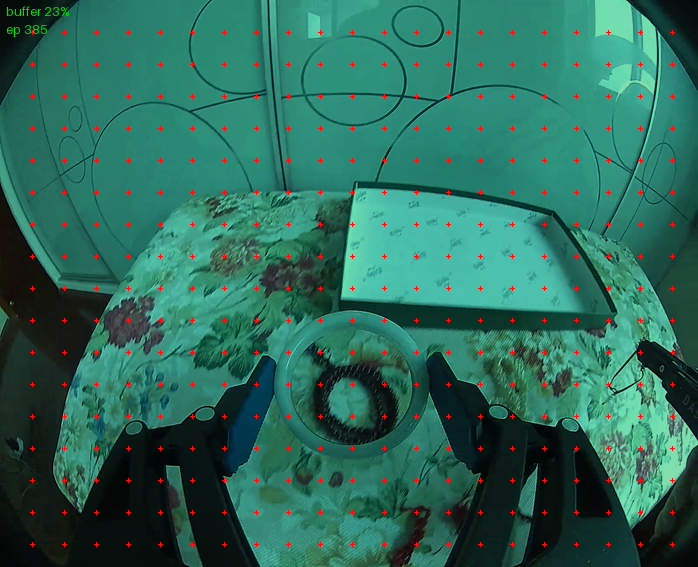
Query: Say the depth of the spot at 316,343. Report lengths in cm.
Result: 22.7 cm
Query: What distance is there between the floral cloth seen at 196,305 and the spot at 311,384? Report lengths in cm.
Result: 15.4 cm
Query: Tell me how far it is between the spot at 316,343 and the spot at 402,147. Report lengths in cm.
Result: 33.0 cm
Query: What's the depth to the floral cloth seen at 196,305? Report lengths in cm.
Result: 25.1 cm
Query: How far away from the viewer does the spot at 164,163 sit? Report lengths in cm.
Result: 39.0 cm
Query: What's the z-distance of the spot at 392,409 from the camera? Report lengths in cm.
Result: 18.3 cm
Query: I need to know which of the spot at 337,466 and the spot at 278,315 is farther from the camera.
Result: The spot at 278,315
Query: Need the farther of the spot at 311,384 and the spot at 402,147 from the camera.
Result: The spot at 402,147
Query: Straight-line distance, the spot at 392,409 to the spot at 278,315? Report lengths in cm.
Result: 13.5 cm
